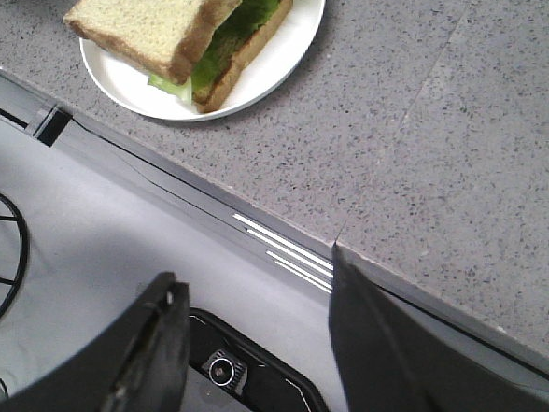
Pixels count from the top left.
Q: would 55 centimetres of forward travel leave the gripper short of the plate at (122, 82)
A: Nope.
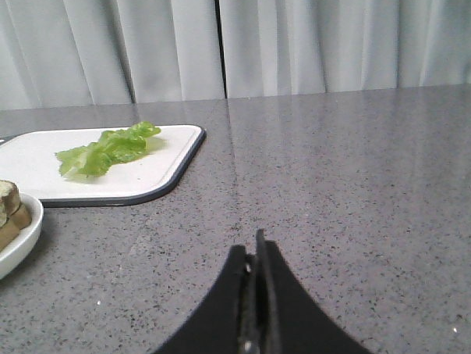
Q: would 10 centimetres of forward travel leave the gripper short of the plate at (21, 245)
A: Yep.
